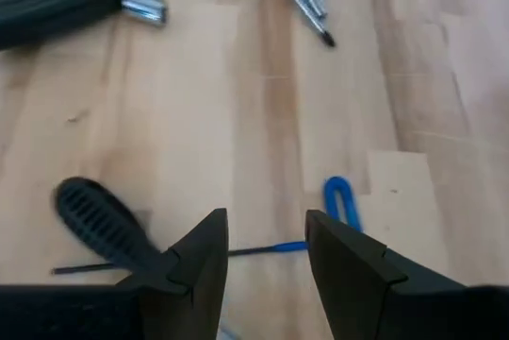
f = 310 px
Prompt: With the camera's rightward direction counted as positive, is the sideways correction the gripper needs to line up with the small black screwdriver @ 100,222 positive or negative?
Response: negative

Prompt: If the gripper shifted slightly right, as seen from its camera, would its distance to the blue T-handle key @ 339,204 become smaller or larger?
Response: smaller

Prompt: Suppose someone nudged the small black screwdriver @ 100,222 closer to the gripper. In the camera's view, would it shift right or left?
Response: right

